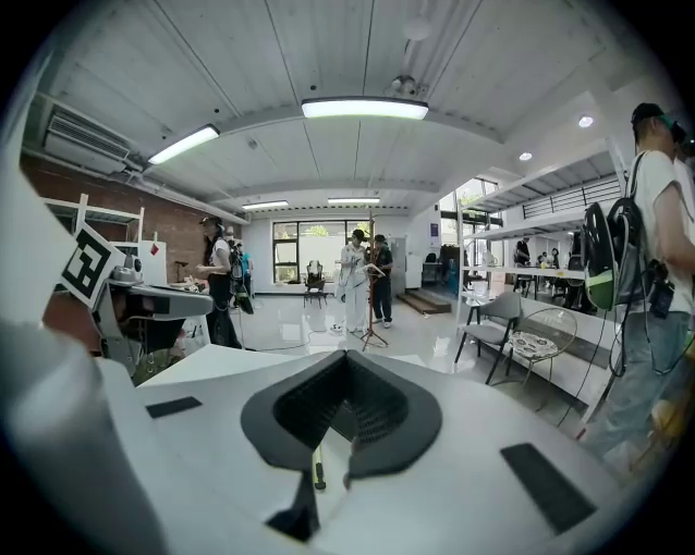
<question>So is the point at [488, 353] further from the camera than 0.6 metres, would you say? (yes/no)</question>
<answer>yes</answer>
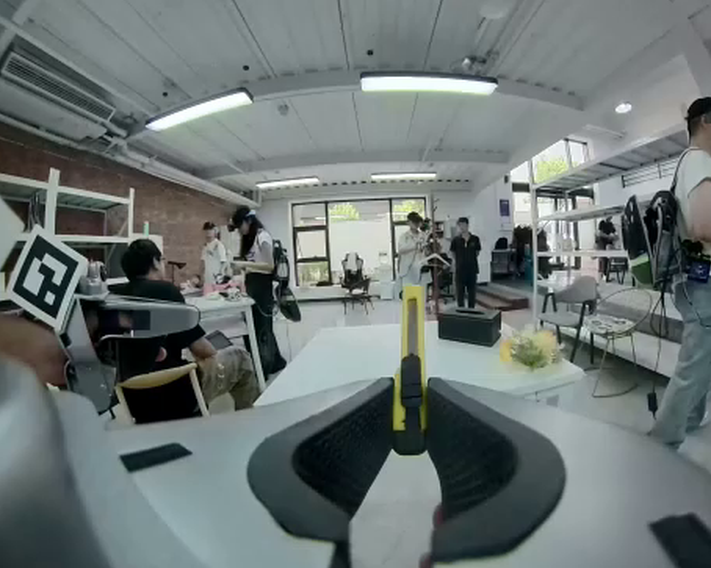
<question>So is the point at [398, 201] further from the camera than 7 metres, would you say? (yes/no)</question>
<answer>no</answer>
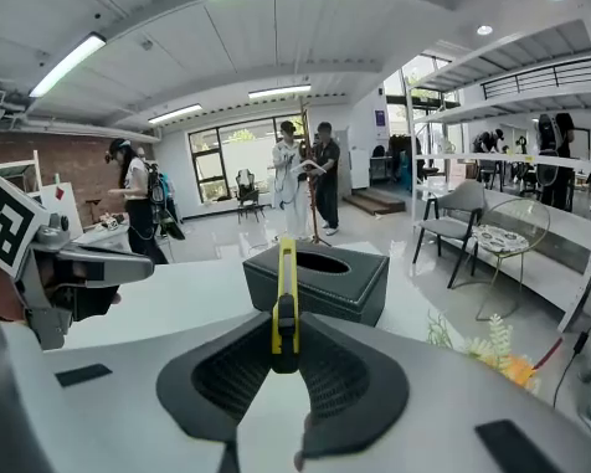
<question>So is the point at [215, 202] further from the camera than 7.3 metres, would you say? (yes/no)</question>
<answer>no</answer>
